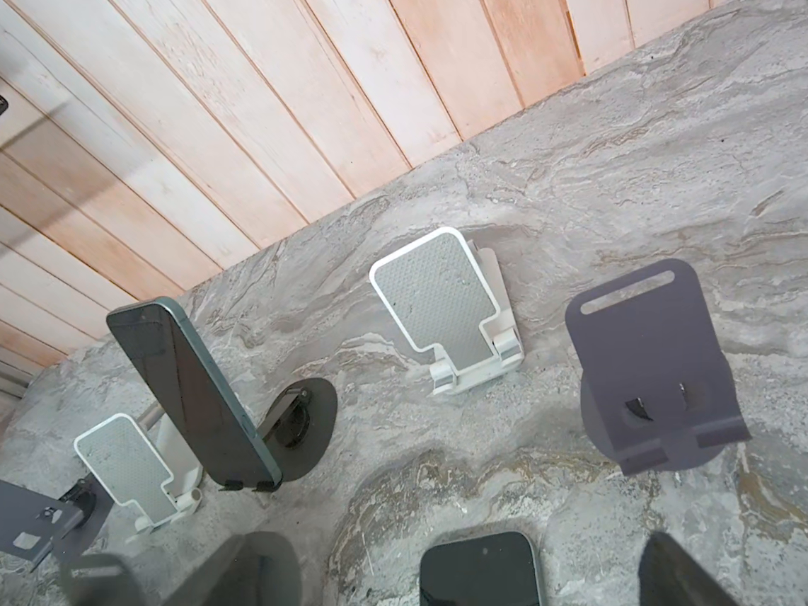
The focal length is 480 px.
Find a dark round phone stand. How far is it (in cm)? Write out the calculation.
Pixel: (296, 425)
Edges: (269, 410), (328, 443)
Span in the image = √((328 - 269)² + (443 - 410)²) = 68 px
Actual span ≈ 5.4 cm
Distance = focal length × actual span / span in the image = 480 × 5.4 / 68 = 38.1 cm
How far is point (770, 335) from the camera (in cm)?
26.2
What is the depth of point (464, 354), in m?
0.33
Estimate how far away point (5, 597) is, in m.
0.47
